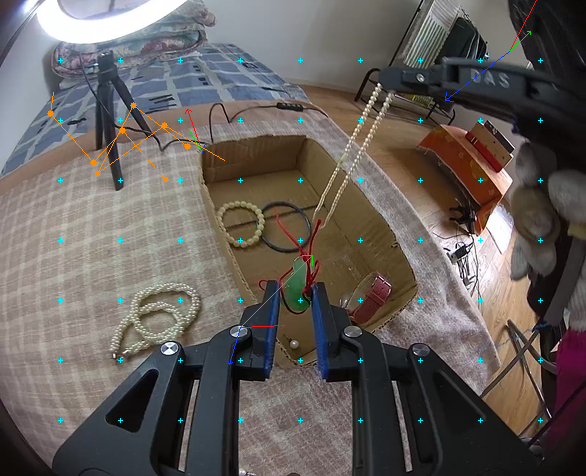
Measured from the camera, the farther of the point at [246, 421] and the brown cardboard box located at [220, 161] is the brown cardboard box located at [220, 161].
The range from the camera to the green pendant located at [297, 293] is 11.8 cm.
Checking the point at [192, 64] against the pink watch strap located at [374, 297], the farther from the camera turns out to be the point at [192, 64].
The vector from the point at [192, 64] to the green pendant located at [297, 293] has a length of 95.4 cm.
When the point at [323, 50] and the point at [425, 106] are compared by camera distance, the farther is the point at [425, 106].
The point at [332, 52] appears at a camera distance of 141.1 cm.
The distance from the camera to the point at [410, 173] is 120.0 cm.
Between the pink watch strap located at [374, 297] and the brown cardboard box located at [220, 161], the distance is 24.1 cm.
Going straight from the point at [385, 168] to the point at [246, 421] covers 122.3 cm.
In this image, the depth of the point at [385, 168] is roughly 112.2 cm.
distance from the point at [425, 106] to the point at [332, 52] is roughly 108.4 cm
